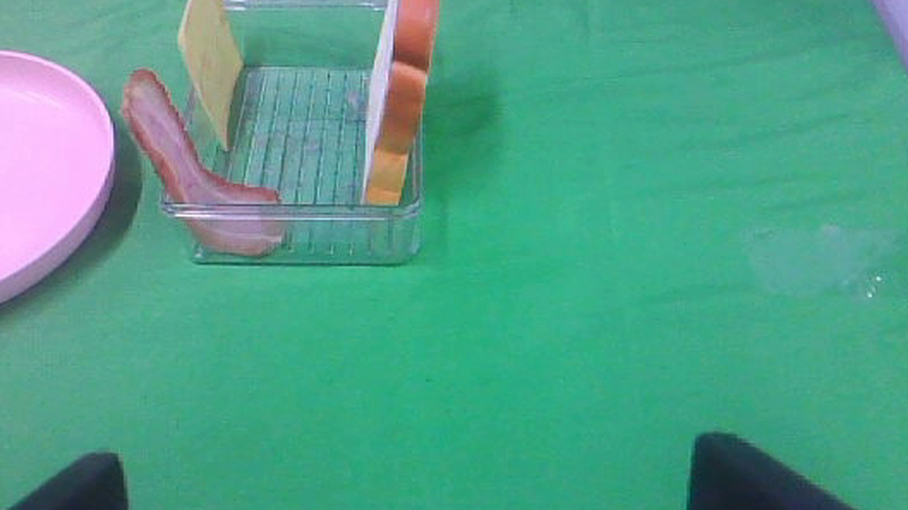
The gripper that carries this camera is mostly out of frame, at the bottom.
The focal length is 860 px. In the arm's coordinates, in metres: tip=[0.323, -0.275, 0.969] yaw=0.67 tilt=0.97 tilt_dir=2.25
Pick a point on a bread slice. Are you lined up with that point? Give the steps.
Bread slice: pixel (409, 55)
Going straight down, the gripper lands: below the picture
Gap right in the picture ≈ 0.008 m
Gap up in the picture ≈ 0.278 m
Picture right, in the arm's axes = (cos(yaw), sin(yaw)) = (cos(0.67), sin(0.67)) = (0.784, 0.621)
Picture up, in the arm's axes = (-sin(yaw), cos(yaw)) = (-0.621, 0.784)
Move = gap right * picture right + gap up * picture up = 0.008 * (0.784, 0.621) + 0.278 * (-0.621, 0.784) = (-0.166, 0.223) m
Target = tip + move = (0.323, -0.275) + (-0.166, 0.223) = (0.157, -0.052) m
Length of the move = sqrt((-0.166)^2 + 0.223^2) = 0.278 m
Lined up (within 0.02 m)? 0.278 >= 0.02, so no
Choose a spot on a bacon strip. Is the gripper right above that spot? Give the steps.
Bacon strip: pixel (184, 157)
Going straight down, the gripper lands: below the picture
Gap right in the picture ≈ -0.107 m
Gap up in the picture ≈ 0.264 m
Picture right, in the arm's axes = (cos(yaw), sin(yaw)) = (cos(0.67), sin(0.67)) = (0.784, 0.621)
Picture up, in the arm's axes = (-sin(yaw), cos(yaw)) = (-0.621, 0.784)
Move = gap right * picture right + gap up * picture up = -0.107 * (0.784, 0.621) + 0.264 * (-0.621, 0.784) = (-0.248, 0.141) m
Target = tip + move = (0.323, -0.275) + (-0.248, 0.141) = (0.075, -0.134) m
Length of the move = sqrt((-0.248)^2 + 0.141^2) = 0.285 m
Lined up (within 0.02 m)? 0.285 >= 0.02, so no
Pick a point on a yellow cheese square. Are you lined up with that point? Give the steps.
Yellow cheese square: pixel (211, 50)
Going straight down, the gripper lands: below the picture
Gap right in the picture ≈ -0.106 m
Gap up in the picture ≈ 0.361 m
Picture right, in the arm's axes = (cos(yaw), sin(yaw)) = (cos(0.67), sin(0.67)) = (0.784, 0.621)
Picture up, in the arm's axes = (-sin(yaw), cos(yaw)) = (-0.621, 0.784)
Move = gap right * picture right + gap up * picture up = -0.106 * (0.784, 0.621) + 0.361 * (-0.621, 0.784) = (-0.307, 0.217) m
Target = tip + move = (0.323, -0.275) + (-0.307, 0.217) = (0.016, -0.058) m
Length of the move = sqrt((-0.307)^2 + 0.217^2) = 0.376 m
Lined up (within 0.02 m)? 0.376 >= 0.02, so no
